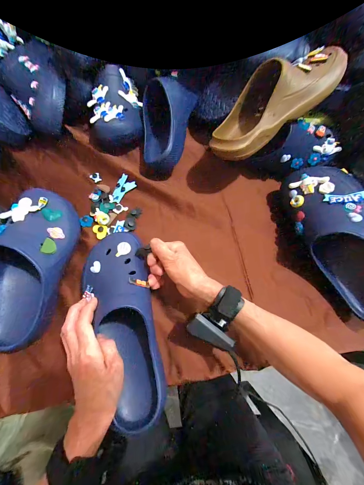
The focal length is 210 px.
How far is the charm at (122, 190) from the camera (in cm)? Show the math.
Opposite edges: (133, 180), (114, 202)
Physical size ≈ 6.3 cm
Apparent size = √((133 − 114)² + (202 − 180)²) = 29 px
Depth = focal length × physical size / apparent size = 210 × 6.3 / 29 = 45.6 cm
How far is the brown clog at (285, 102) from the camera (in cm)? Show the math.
Opposite edges: (209, 148), (339, 47)
Physical size ≈ 29.7 cm
Apparent size = √((339 − 209)² + (148 − 47)²) = 165 px
Depth = focal length × physical size / apparent size = 210 × 29.7 / 165 = 37.8 cm
